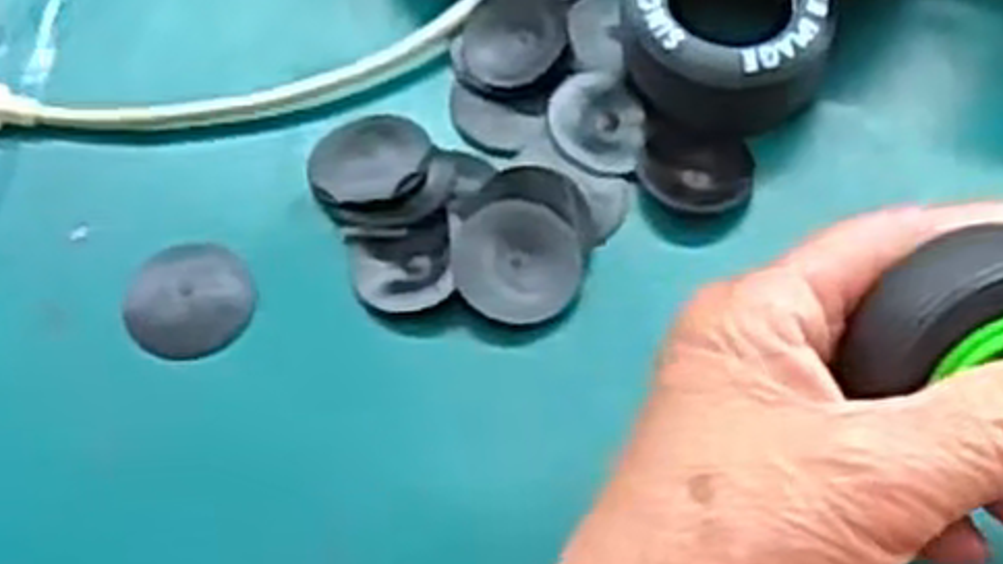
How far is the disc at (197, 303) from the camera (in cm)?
34.8
